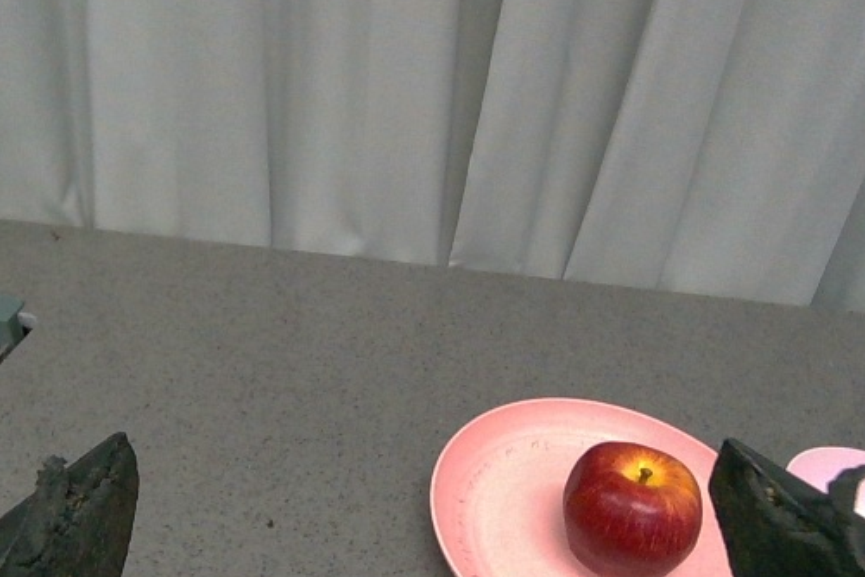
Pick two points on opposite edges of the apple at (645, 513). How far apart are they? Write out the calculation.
Real span ≈ 7.5 cm
Edges: (563, 513), (701, 513)
Span in the image = 701 - 563 = 138 px
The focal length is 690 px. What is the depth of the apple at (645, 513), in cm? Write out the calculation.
Distance from the camera = focal length * real span / span in the image = 690 * 7.5 / 138 = 37.5 cm
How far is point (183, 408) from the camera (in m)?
0.538
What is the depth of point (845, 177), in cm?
66.5
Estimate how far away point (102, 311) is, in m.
0.649
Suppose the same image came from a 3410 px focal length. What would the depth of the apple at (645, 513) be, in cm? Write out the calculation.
Distance from the camera = focal length * real span / span in the image = 3410 * 7.5 / 138 = 185.3 cm
